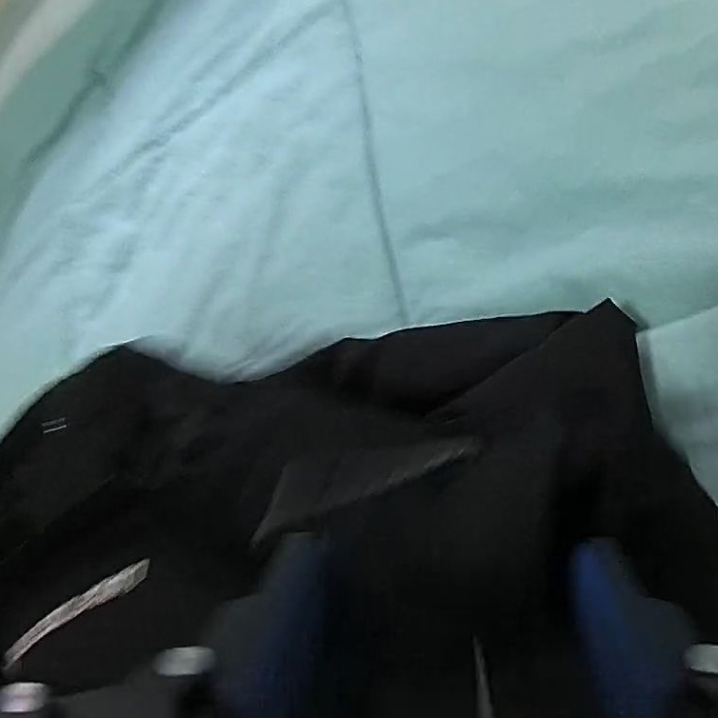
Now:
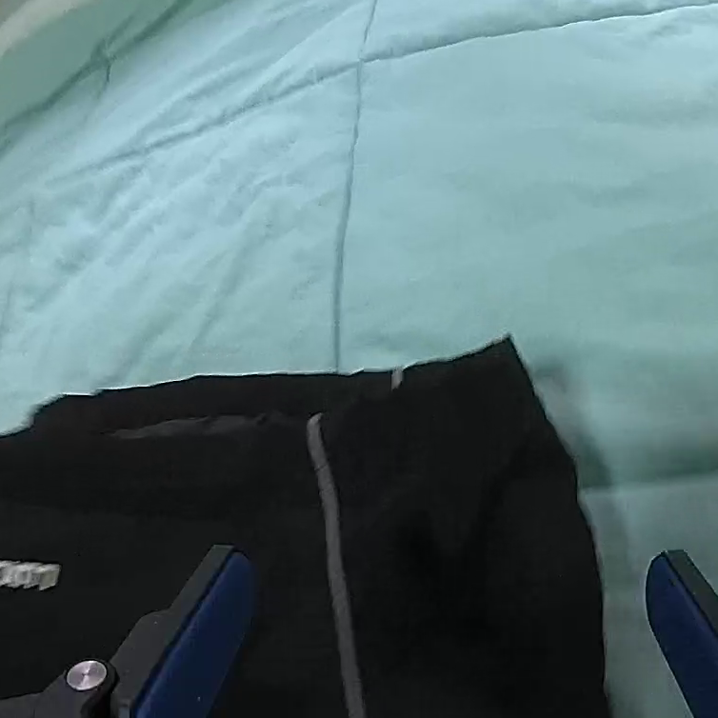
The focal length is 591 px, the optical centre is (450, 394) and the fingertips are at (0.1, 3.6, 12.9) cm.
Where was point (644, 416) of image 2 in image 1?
[700, 236]
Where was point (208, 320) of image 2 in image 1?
[260, 264]
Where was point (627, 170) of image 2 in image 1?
[627, 15]
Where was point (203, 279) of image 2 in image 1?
[246, 232]
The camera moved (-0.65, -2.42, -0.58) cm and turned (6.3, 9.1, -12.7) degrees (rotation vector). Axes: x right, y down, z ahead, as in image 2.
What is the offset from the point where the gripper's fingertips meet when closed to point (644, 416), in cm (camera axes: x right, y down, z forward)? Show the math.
Match in image 1: (700, 236)
Lens distortion: too large to triangulate
Depth by eye ≈ 21.0 cm
Right of the camera ≈ 7.2 cm
Down from the camera ≈ 0.8 cm
Offset = (right, down, depth) - fingertips = (7.2, 0.8, 21.0) - (0.1, 3.6, 12.9) = (7.1, -2.8, 8.1) cm
Would the fingertips close on that exact spot? no
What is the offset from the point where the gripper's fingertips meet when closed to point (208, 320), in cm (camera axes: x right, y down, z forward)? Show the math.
Match in image 1: (260, 264)
Lens distortion: too large to triangulate
Depth by eye ≈ 30.6 cm
Right of the camera ≈ -13.4 cm
Down from the camera ≈ -4.1 cm
Offset = (right, down, depth) - fingertips = (-13.4, -4.1, 30.6) - (0.1, 3.6, 12.9) = (-13.5, -7.7, 17.7) cm
Would the fingertips close on that exact spot? no
